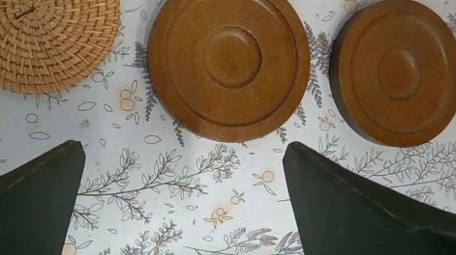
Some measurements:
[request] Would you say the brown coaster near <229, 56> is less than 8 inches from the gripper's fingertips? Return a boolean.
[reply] true
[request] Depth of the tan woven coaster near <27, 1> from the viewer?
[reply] 8.4 inches
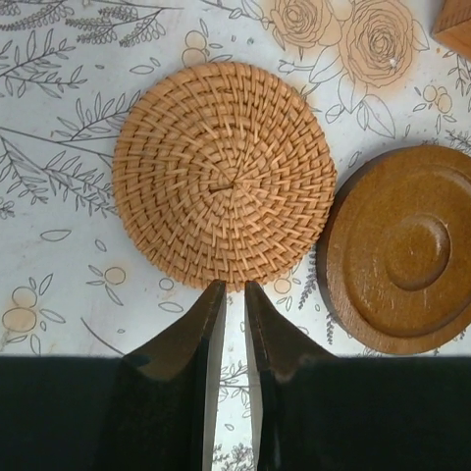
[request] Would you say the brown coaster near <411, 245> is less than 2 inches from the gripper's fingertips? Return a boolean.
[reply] false
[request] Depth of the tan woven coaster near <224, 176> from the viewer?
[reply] 6.5 inches
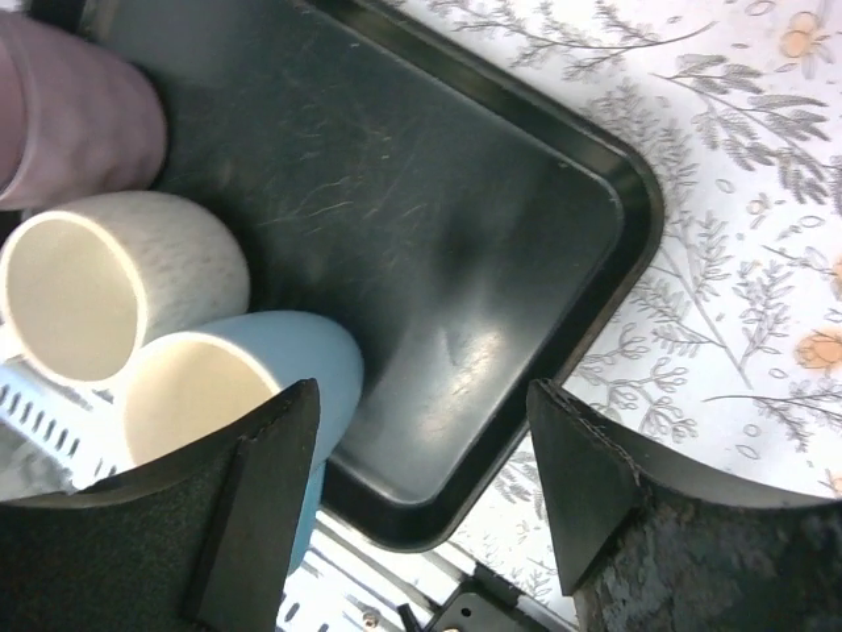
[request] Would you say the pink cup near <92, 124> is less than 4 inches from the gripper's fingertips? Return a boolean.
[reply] false
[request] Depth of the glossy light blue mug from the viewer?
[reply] 9.2 inches
